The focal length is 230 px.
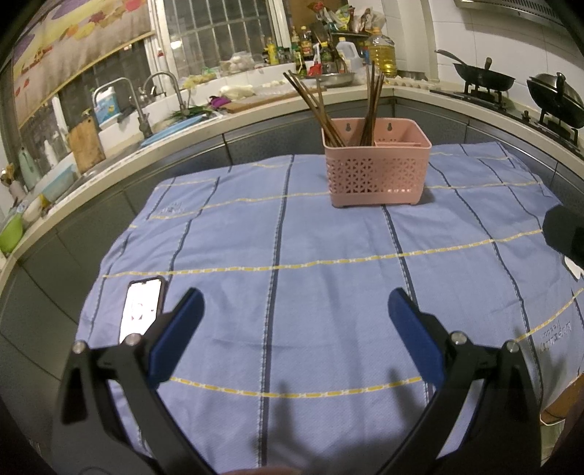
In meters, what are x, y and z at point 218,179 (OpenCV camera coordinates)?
(-0.181, -0.121, 0.496)

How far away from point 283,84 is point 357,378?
3.165 feet

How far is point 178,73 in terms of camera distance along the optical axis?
92.7 cm

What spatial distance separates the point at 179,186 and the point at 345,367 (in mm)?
527

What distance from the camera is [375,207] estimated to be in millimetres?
347

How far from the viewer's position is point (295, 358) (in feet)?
0.66

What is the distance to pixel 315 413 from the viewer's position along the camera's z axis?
0.518ft

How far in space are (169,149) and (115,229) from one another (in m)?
0.35

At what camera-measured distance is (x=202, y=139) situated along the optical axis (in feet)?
2.02

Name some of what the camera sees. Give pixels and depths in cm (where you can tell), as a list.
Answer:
- blue checked cloth [292, 291]: 25.8 cm
- sink [125, 150]: 77.1 cm
- phone [142, 307]: 25.0 cm
- stove [500, 105]
- pink perforated utensil basket [376, 172]: 31.0 cm

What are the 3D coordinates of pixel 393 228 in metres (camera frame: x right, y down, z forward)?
(0.143, -0.004, 0.310)

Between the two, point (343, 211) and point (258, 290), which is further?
point (343, 211)

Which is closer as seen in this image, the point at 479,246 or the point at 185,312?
the point at 185,312

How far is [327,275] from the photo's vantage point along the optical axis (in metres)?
0.27

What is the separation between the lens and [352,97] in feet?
2.47

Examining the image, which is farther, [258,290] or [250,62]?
[250,62]

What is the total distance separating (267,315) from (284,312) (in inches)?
0.75

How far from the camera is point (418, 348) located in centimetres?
7.5
